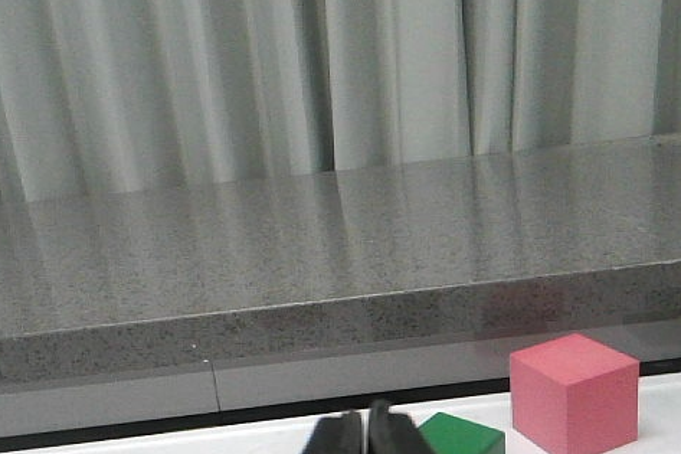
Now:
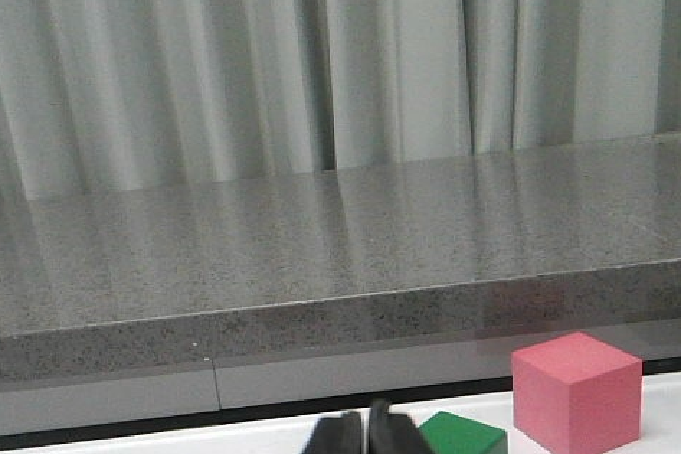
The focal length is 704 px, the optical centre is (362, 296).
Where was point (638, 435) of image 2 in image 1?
[635, 437]
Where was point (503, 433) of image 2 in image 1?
[501, 433]
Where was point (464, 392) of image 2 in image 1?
[462, 393]
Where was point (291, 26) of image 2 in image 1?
[290, 28]
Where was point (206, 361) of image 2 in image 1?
[205, 362]
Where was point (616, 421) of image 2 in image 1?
[614, 422]
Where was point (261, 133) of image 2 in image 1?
[260, 134]
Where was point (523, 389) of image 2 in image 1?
[521, 390]
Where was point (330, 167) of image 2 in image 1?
[329, 169]
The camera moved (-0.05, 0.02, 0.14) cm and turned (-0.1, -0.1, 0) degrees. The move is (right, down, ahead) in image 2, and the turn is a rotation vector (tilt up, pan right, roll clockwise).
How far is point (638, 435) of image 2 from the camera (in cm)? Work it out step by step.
In image 1: (635, 437)
Lens distortion: small
Corrected for the turn = (635, 437) rotated by (0.1, 0.1, 0) degrees = (636, 436)
Shift in x = 636 − 638 = -2 px, too small to triangulate
Depth by eye ≈ 48.1 cm
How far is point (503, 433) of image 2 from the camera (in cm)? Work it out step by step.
In image 1: (501, 433)
Lens distortion: small
Corrected for the turn = (501, 433) rotated by (0.1, 0.1, 0) degrees = (502, 432)
Shift in x = 502 − 503 = -1 px, too small to triangulate
Depth by eye ≈ 41.8 cm
